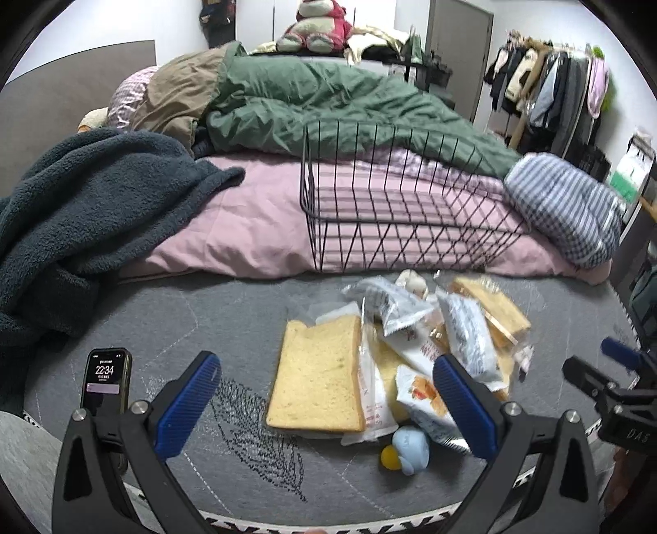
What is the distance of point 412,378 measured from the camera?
198mm

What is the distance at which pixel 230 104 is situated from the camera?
22.10 inches

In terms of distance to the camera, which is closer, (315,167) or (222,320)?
(222,320)

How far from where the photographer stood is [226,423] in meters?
0.203

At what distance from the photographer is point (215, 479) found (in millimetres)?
164

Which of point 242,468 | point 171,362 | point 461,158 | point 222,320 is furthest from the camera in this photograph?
point 461,158

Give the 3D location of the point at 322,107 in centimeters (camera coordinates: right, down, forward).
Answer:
(-0.8, -57.6, 70.2)

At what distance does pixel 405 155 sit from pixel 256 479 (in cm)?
61.7

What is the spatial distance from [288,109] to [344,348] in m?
0.674

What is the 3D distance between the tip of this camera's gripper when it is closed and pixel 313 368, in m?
0.106

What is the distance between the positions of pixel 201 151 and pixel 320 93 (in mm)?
440

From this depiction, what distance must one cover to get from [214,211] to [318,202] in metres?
0.176

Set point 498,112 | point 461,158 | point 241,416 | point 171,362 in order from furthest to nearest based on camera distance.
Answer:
point 498,112 → point 461,158 → point 171,362 → point 241,416

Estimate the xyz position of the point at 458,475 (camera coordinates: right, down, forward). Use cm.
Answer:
(13.5, 19.8, 16.9)

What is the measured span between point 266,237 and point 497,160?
0.549 meters

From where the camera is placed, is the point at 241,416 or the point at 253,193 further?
the point at 253,193

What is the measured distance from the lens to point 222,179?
0.380 meters

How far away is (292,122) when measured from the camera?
1.671 feet

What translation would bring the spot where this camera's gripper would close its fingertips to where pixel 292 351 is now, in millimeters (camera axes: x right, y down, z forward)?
(-31, 36, 110)

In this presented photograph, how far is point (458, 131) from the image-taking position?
2.154 feet

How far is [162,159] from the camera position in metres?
0.305

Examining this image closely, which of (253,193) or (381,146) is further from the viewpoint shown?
(381,146)

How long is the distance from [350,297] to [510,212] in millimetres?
397

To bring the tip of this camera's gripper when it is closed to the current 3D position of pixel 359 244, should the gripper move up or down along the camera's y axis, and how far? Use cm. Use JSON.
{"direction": "up", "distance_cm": 8.4}

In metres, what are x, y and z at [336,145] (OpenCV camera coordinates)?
(0.025, -0.295, 0.500)

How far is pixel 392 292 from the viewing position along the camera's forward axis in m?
0.246

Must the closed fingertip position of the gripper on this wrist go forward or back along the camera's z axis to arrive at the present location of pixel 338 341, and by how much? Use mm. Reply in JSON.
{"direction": "forward", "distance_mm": 103}
